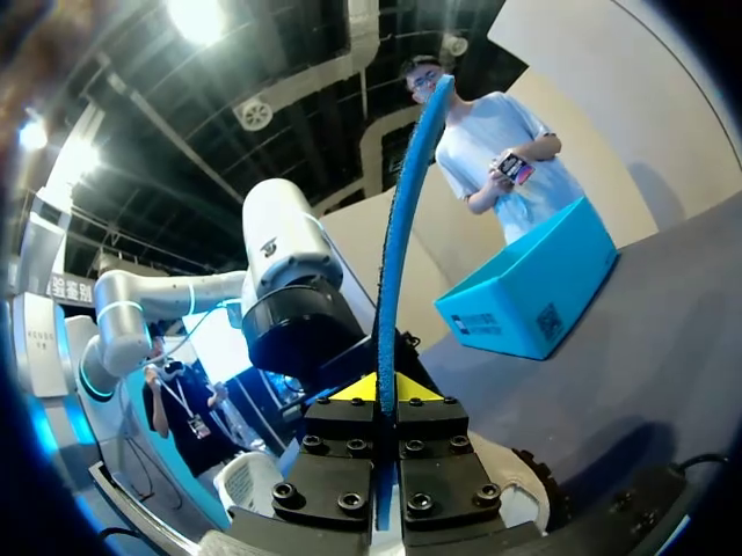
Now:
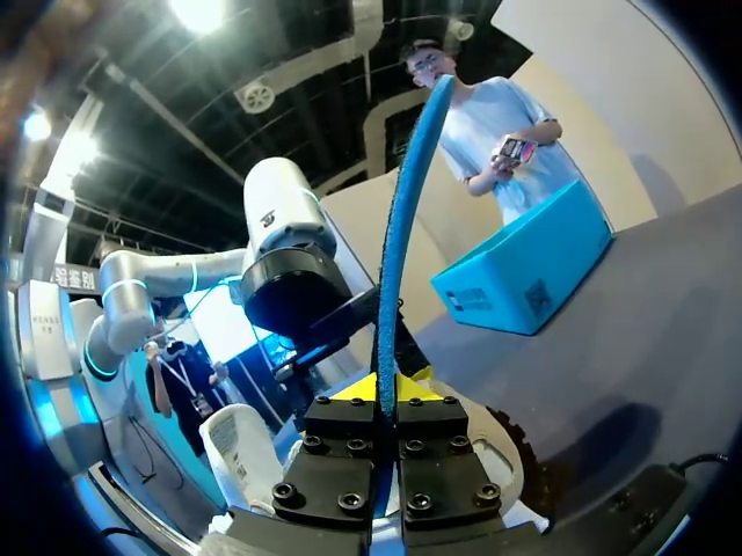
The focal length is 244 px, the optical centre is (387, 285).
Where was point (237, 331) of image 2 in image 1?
[235, 353]
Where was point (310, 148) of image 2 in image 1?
[307, 166]
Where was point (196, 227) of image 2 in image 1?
[194, 244]
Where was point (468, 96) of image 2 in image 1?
[467, 112]
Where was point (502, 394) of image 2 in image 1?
[516, 423]
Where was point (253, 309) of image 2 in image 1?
[258, 353]
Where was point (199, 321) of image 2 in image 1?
[198, 343]
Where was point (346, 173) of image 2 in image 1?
[343, 191]
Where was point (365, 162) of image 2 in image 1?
[362, 180]
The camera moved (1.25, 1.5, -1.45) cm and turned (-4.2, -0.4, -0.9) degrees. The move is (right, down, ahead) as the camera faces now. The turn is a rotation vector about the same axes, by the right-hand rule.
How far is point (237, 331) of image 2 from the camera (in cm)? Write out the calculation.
Same point in image 1: (235, 353)
Lens distortion: too large to triangulate
Depth by eye ~ 158.4 cm
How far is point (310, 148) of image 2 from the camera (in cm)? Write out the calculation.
Same point in image 1: (307, 166)
Lens distortion: too large to triangulate
Depth by eye ~ 393.0 cm
